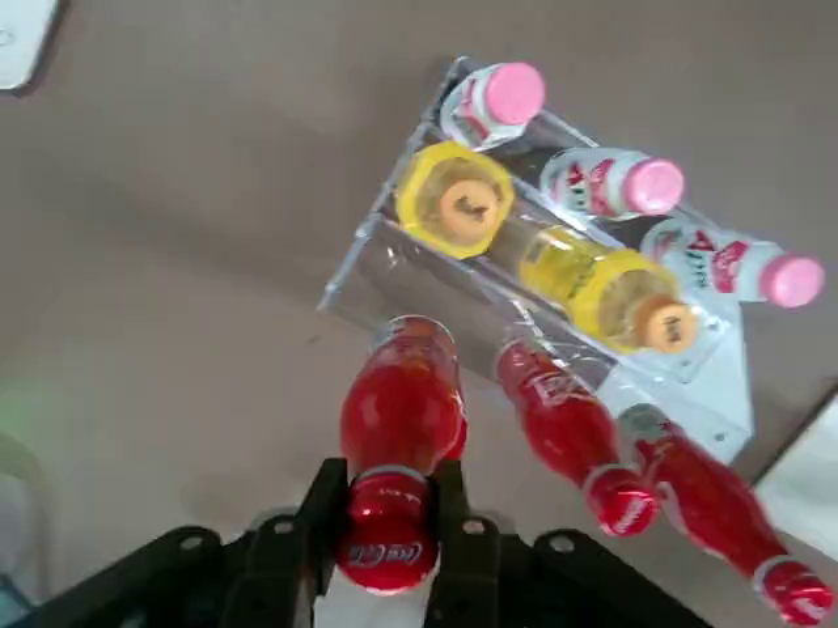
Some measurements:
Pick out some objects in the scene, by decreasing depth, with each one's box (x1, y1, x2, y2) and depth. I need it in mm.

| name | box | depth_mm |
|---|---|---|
| clear acrylic display rack | [318, 58, 753, 463] | 567 |
| white bottle with pink cap | [640, 218, 825, 307] | 427 |
| white bottle with pink cap | [539, 148, 685, 220] | 387 |
| white bottle with pink cap | [440, 63, 545, 152] | 341 |
| yellow bottle | [487, 218, 698, 353] | 303 |
| yellow bottle | [397, 141, 513, 259] | 246 |

